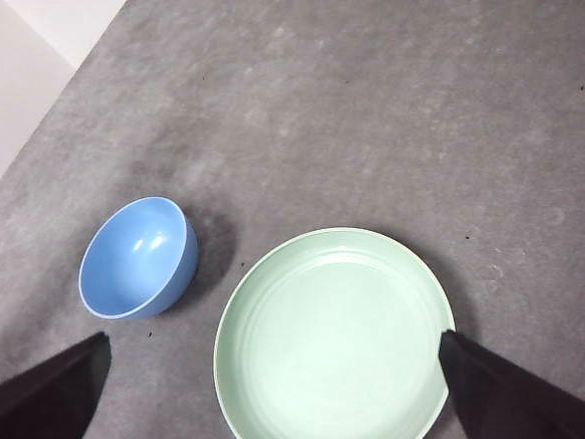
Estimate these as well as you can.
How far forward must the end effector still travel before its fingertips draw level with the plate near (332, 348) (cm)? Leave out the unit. 21.0
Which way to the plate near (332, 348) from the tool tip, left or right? right
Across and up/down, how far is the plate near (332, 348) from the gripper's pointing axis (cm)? right by 4.8; down by 15.0
